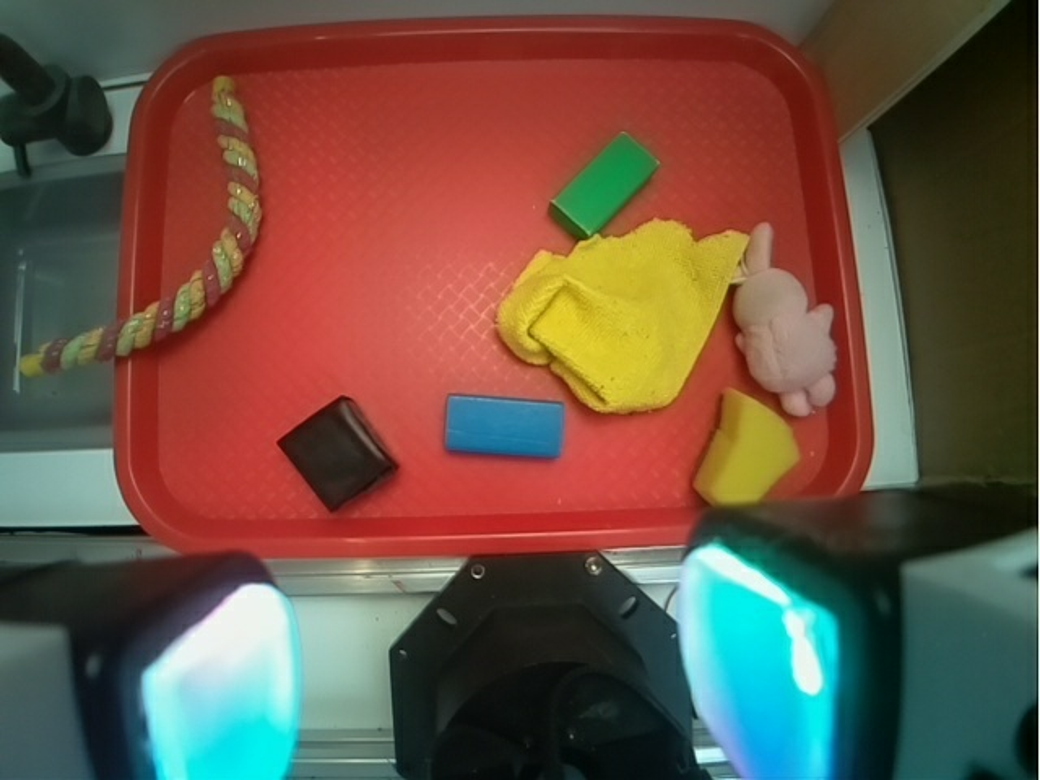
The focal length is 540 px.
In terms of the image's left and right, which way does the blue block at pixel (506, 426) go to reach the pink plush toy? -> Right
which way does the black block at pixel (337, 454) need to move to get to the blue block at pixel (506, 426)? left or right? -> Right
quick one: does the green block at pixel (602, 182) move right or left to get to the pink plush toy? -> Right
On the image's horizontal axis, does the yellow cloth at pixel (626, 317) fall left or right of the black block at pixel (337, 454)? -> Right
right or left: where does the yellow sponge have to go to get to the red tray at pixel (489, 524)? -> Left
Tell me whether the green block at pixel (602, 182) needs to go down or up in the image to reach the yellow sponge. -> Down
